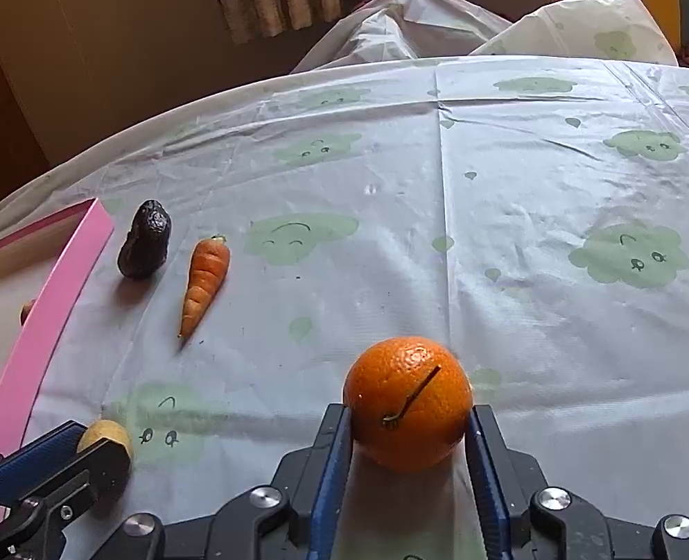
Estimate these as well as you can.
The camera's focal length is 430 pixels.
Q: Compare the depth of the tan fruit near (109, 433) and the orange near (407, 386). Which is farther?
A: the tan fruit
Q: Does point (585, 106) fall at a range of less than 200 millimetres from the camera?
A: no
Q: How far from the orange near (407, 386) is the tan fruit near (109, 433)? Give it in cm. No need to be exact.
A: around 12 centimetres
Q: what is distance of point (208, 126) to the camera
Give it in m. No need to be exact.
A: around 0.39 metres
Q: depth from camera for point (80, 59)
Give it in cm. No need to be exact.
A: around 117 centimetres
